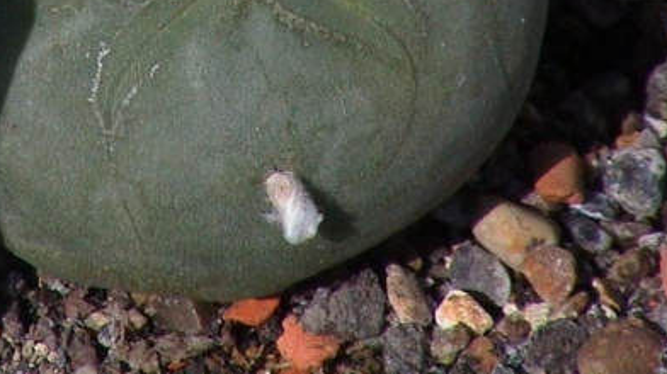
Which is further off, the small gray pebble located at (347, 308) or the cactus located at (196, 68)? The small gray pebble.
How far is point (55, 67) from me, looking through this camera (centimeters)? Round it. 20 cm.
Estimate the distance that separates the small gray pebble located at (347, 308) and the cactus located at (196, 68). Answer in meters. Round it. 0.06 m.
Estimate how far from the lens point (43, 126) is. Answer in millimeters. 199 mm.
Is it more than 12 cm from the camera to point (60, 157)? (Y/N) Y.
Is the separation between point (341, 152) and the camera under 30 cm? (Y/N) Y.
